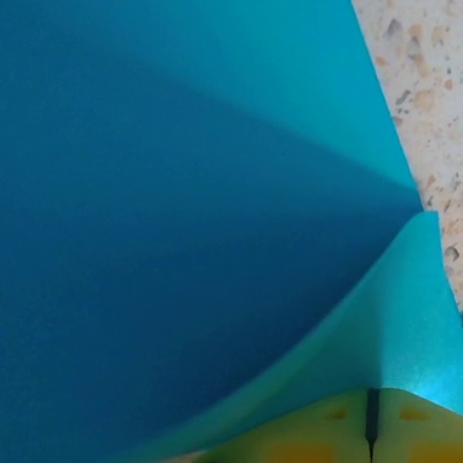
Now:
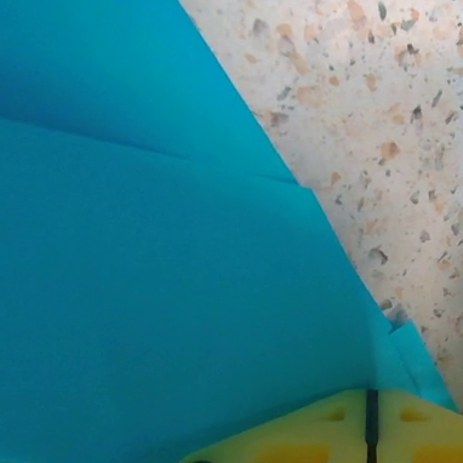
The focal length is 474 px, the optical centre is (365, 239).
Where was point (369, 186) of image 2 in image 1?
[457, 188]
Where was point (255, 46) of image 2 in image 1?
[386, 48]
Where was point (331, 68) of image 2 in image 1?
[449, 71]
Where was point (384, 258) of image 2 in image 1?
[456, 255]
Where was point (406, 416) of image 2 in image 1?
on the gripper
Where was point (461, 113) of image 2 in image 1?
out of view
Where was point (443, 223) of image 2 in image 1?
out of view
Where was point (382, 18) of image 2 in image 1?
out of view
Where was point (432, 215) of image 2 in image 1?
out of view
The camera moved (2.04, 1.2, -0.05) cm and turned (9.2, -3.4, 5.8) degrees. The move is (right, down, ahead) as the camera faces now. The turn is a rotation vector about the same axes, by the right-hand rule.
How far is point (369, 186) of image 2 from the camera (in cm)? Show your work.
Same point in image 1: (457, 188)
Lens distortion: small
Corrected for the turn = (457, 188) rotated by (-9.2, 3.4, -5.8) degrees = (484, 254)
Parallax in x = 484 - 369 = 115 px
Pixels from centre = 484 - 365 = 119 px
Depth = (focal length × move right - pixels from centre × move ahead) / parallax = (474 × 2.04 - 119 × (-0.05)) / 115 = (966.96 - (-5.95)) / 115 = 972.91 / 115 = 8.5 cm
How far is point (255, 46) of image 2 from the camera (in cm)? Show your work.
Same point in image 1: (386, 48)
Lens distortion: small
Corrected for the turn = (386, 48) rotated by (-9.2, 3.4, -5.8) degrees = (398, 129)
Parallax in x = 398 - 255 = 143 px
Pixels from centre = 398 - 365 = 33 px
Depth = (focal length × move right - pixels from centre × move ahead) / parallax = (474 × 2.04 - 33 × (-0.05)) / 143 = (966.96 - (-1.65)) / 143 = 968.61 / 143 = 6.8 cm
